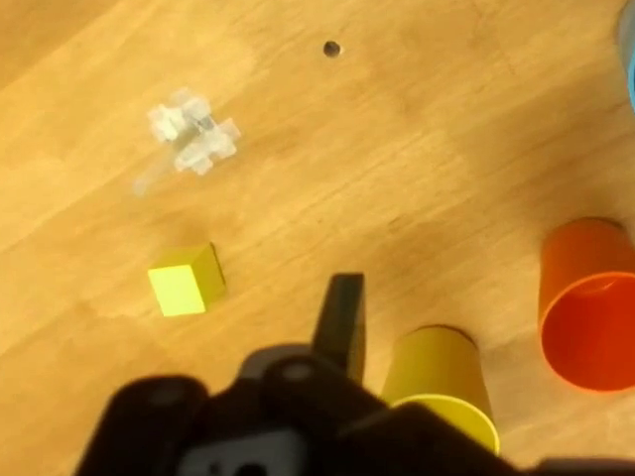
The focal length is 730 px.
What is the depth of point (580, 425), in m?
0.519
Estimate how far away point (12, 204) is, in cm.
46.1
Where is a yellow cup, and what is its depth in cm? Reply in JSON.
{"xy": [438, 373], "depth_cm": 42.9}
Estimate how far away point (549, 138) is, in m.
0.425
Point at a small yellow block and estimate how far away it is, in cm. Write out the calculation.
Location: (186, 277)
Endpoints: (154, 292), (220, 271)
Size in the image = √((220 - 154)² + (292 - 271)²) = 69 px
Actual size ≈ 4.1 cm
Distance = focal length · actual size / size in the image = 730 · 4.1 / 69 = 43.4 cm
